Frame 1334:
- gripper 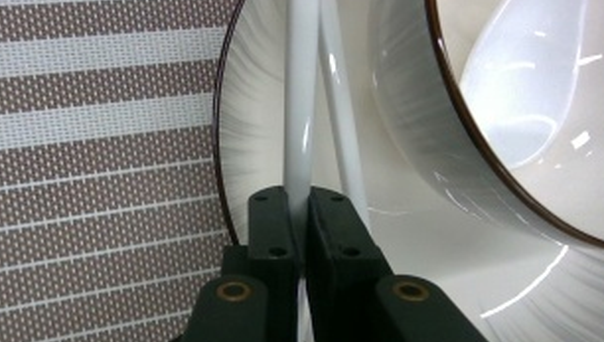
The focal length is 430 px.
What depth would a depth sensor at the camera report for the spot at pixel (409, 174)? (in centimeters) Around 16.3 centimeters.
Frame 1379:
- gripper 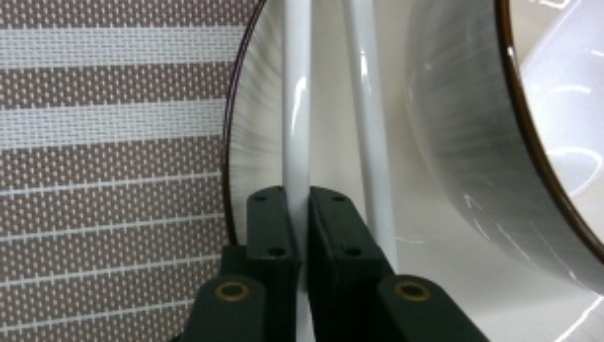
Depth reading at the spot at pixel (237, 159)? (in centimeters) I'd say 10.5 centimeters.
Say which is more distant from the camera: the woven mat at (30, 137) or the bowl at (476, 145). The more distant is the woven mat.
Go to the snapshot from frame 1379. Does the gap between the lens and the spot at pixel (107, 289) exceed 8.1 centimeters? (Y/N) Y
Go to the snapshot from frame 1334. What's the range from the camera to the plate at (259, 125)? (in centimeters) It's 14.1 centimeters away.
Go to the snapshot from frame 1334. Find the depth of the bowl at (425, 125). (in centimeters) Approximately 10.2 centimeters.
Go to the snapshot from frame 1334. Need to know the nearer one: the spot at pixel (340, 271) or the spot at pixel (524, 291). Closer: the spot at pixel (340, 271)
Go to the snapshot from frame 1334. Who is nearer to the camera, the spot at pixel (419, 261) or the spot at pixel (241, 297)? That would be the spot at pixel (241, 297).
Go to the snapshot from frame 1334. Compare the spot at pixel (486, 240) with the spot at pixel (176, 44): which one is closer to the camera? The nearer one is the spot at pixel (176, 44).
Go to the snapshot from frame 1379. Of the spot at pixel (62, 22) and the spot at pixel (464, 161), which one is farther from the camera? The spot at pixel (62, 22), I'd say.
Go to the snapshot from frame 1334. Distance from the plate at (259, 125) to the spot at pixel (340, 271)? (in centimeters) roughly 7.6 centimeters
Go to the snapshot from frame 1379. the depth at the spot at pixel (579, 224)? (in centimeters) Roughly 7.7 centimeters from the viewpoint.
